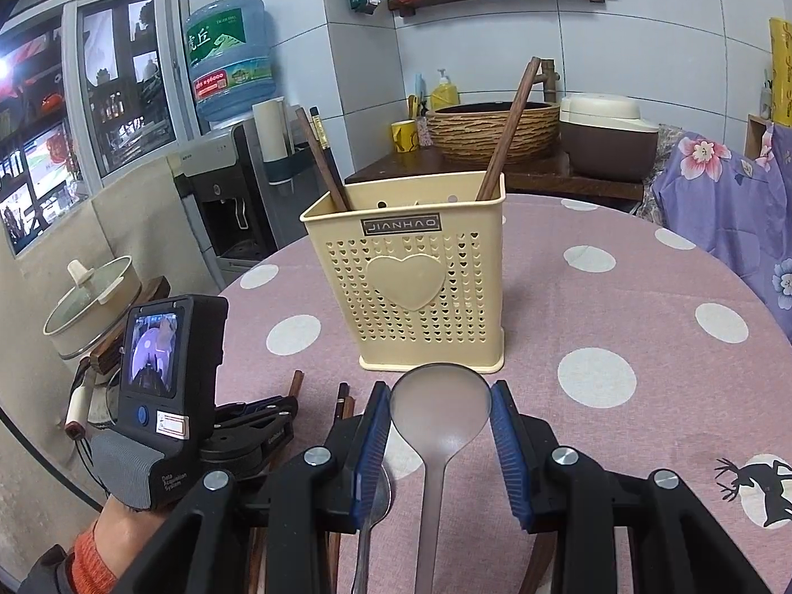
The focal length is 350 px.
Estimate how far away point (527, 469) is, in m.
0.07
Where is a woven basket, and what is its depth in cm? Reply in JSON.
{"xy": [491, 131], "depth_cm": 74.4}
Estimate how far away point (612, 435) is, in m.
0.22
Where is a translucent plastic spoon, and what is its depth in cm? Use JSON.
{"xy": [438, 430], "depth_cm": 11.4}
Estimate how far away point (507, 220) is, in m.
0.54
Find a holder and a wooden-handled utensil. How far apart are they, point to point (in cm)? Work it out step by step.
Holder: at (423, 289), depth ≈ 24.7 cm
Wooden-handled utensil: at (525, 593), depth ≈ 14.1 cm
Difference in the image plane ≈ 18.5 cm
Depth difference = 24.7 − 14.1 = 10.6 cm
Total distance = √(difference in the image plane² + depth difference²) = √(18.5² + 10.6²) = 21.3 cm
